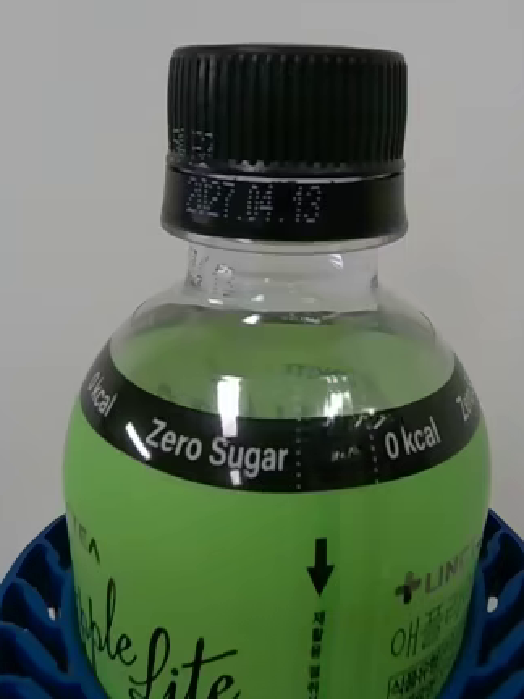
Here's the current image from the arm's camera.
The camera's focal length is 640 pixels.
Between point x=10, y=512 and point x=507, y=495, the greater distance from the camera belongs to point x=10, y=512.
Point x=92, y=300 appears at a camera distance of 26 centimeters.
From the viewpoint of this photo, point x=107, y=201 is 24 centimeters away.
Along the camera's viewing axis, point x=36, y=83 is 23 centimeters out.
